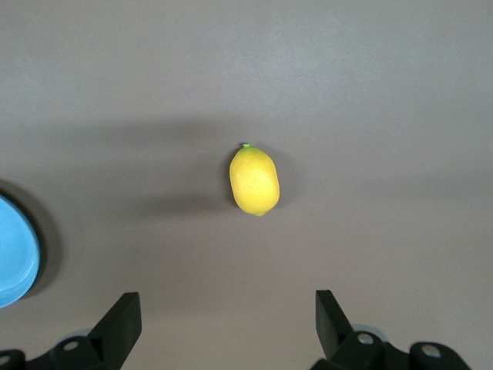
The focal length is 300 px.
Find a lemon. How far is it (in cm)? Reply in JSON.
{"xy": [252, 169], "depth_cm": 35.4}
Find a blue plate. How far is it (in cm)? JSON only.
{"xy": [19, 246], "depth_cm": 42.2}
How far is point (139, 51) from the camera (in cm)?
36.4
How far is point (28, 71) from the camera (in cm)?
36.8
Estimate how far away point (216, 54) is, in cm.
36.7
